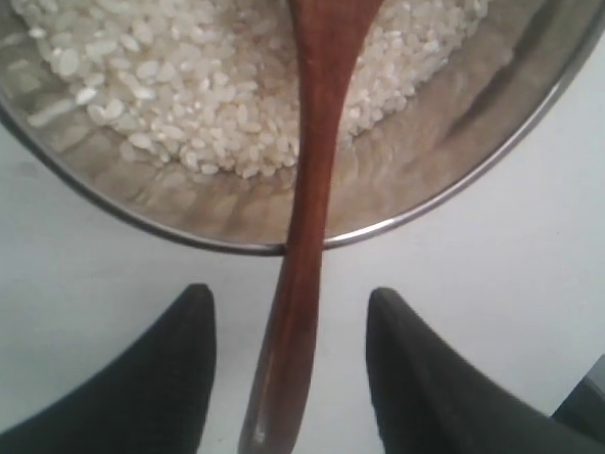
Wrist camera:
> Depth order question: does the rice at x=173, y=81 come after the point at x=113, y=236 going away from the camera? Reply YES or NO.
NO
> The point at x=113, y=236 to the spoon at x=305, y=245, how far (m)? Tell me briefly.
Going straight from the point at x=113, y=236 to the spoon at x=305, y=245 covers 0.102 metres.
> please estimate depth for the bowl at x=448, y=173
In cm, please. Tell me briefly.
The bowl at x=448, y=173 is at a depth of 13.7 centimetres.
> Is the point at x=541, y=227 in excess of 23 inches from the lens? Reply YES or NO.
NO
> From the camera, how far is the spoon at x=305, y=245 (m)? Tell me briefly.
The z-distance from the camera to the spoon at x=305, y=245 is 0.113 metres.
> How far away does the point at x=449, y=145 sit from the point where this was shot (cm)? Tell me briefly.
The point at x=449, y=145 appears at a camera distance of 14.1 centimetres.
